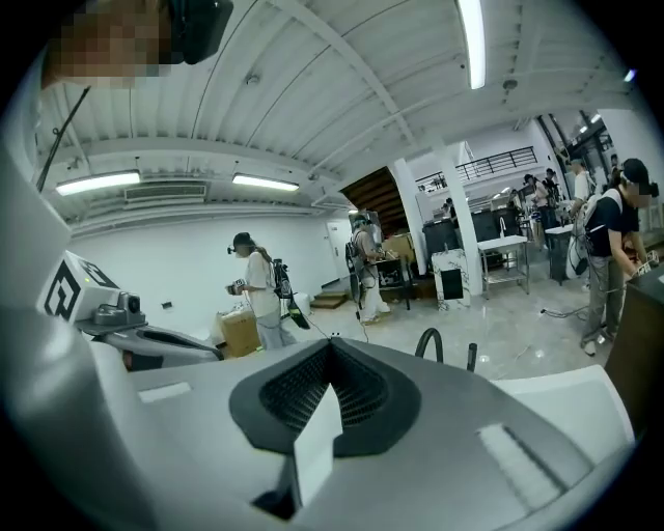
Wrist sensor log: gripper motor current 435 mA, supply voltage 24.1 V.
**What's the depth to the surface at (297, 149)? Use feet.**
6.7

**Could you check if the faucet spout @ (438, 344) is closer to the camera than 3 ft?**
Yes.

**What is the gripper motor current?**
435 mA

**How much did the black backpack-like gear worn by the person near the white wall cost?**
Can't tell from the photo.

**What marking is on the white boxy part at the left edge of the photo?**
It has black-and-white square marker patterns on it.

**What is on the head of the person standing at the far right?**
A dark cap is on that person's head.

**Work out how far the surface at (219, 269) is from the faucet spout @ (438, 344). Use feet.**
11.1

